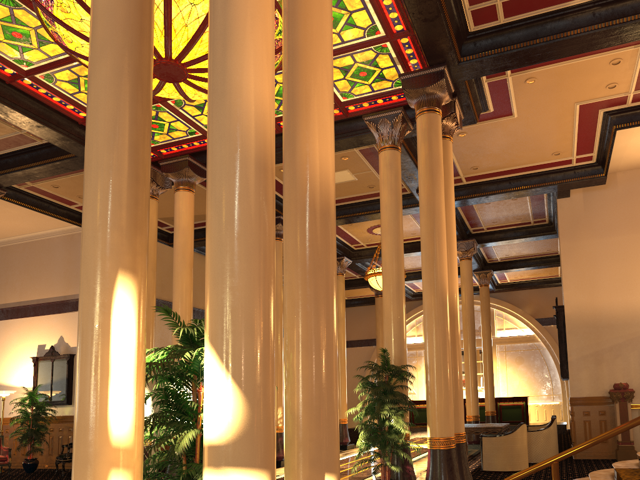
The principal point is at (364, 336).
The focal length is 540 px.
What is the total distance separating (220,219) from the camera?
2660 mm

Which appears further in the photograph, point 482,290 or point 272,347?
point 482,290

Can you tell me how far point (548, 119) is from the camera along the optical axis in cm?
952

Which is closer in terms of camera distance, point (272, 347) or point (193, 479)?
point (272, 347)

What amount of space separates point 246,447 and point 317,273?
1.30 m

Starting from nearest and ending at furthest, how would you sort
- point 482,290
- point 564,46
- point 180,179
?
1. point 564,46
2. point 180,179
3. point 482,290

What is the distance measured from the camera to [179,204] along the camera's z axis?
9.83 m

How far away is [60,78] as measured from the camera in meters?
7.81

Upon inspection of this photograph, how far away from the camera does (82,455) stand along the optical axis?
2.80 meters

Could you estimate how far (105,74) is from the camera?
9.96 ft

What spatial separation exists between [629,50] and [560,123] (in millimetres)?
2030

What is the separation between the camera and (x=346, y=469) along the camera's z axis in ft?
37.9

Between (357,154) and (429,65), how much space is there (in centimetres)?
335

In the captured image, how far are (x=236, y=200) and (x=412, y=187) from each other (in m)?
9.37

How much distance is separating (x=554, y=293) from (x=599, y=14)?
17.3 m

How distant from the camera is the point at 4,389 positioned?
14.7 metres

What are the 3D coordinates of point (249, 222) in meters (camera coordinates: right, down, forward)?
(-0.56, -0.56, 2.66)

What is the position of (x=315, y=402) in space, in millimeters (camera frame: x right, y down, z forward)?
(-281, 403, 3319)

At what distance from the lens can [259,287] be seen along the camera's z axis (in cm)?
265

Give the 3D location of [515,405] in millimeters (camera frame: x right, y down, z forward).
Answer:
(5734, 2582, 20298)

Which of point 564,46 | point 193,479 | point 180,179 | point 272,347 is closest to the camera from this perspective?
point 272,347

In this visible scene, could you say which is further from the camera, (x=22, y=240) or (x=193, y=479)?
(x=22, y=240)

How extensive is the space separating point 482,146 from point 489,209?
3.69m
